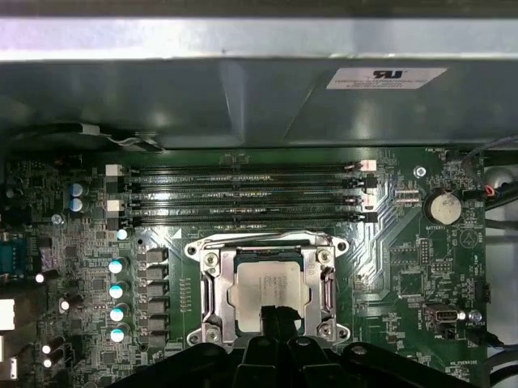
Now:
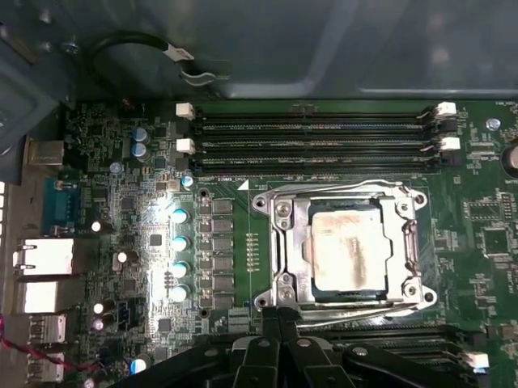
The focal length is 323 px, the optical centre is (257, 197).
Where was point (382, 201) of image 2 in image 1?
[303, 251]
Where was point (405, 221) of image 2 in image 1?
[324, 269]
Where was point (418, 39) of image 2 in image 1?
[323, 122]
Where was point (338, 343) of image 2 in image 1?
hidden
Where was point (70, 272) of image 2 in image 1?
[13, 327]
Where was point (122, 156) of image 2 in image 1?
[63, 206]
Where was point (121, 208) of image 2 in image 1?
[64, 256]
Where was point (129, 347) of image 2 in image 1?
[78, 376]
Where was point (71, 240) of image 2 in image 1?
[13, 300]
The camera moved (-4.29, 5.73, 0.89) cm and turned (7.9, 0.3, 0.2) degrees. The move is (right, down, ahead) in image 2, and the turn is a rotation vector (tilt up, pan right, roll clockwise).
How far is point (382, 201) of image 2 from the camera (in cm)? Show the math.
In image 1: (303, 251)
Lens distortion: small
Corrected for the turn = (303, 251) rotated by (-7.9, -0.3, -0.2) degrees = (303, 298)
Parallax in y = 298 - 201 = 97 px
Pixels from centre = 298 - 197 = 101 px
Depth = (focal length × move down - pixels from centre × move ahead) / parallax = (323 × 5.73 - 101 × 0.89) / 97 = (1850.79 - 89.89) / 97 = 1760.9 / 97 = 18.2 cm
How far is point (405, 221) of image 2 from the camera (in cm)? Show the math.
In image 1: (324, 269)
Lens distortion: small
Corrected for the turn = (324, 269) rotated by (-7.9, -0.3, -0.2) degrees = (325, 317)
Parallax in y = 317 - 221 = 96 px
Pixels from centre = 317 - 197 = 120 px
Depth = (focal length × move down - pixels from centre × move ahead) / parallax = (323 × 5.73 - 120 × 0.89) / 96 = (1850.79 - 106.8) / 96 = 1743.99 / 96 = 18.2 cm
